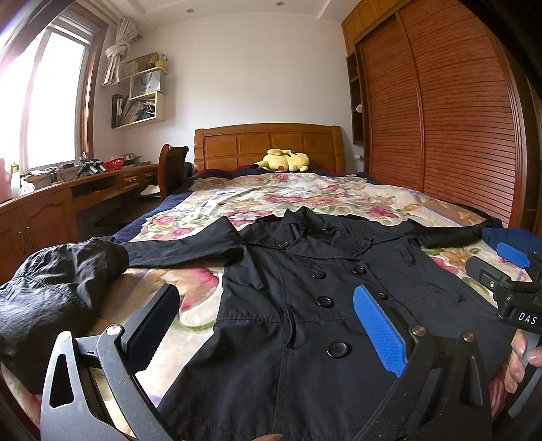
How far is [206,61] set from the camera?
4.968 ft

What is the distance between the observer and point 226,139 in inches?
68.36

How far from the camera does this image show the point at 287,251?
0.439 metres

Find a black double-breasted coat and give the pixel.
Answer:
(305,305)

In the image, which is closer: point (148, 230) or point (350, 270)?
point (350, 270)

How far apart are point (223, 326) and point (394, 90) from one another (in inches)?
63.55

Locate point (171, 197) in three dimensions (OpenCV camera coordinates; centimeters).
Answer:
(-54.2, -17.7, 112.0)

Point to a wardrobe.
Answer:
(440, 119)

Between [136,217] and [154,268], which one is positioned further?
[136,217]

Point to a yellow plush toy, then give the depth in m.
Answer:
(284, 160), 1.603 m

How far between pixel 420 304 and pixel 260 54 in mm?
2236

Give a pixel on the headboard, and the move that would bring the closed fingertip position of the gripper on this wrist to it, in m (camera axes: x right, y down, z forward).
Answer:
(268, 142), offset (0.027, -0.791, 1.627)

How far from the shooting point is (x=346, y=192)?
1.073 metres

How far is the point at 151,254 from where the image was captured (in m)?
0.434

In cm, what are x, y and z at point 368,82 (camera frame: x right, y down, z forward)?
(85.8, -121.5, 127.6)

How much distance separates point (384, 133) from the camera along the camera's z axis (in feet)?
4.140

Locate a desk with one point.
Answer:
(84, 190)

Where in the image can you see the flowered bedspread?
(271, 196)

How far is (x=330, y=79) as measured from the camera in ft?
5.369

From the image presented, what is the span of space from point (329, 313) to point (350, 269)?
0.136 metres

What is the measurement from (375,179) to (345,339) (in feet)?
5.253

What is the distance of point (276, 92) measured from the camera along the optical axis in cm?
168.0

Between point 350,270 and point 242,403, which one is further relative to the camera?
point 350,270
